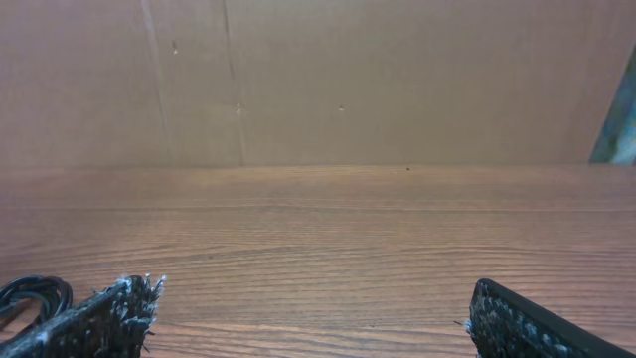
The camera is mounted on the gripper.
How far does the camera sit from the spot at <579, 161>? About 24.0 inches.
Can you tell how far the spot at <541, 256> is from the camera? About 14.9 inches.
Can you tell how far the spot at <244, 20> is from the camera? About 21.3 inches.
